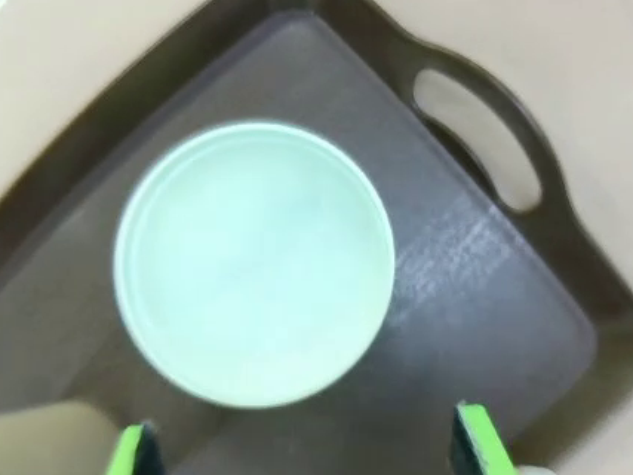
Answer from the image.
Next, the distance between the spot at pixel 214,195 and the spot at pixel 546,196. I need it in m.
0.15

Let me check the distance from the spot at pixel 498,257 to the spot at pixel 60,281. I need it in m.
0.24

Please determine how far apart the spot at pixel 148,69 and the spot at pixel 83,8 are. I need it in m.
0.09

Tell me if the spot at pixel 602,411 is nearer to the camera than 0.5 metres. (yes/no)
Yes

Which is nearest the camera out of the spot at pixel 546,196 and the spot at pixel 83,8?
spot at pixel 546,196

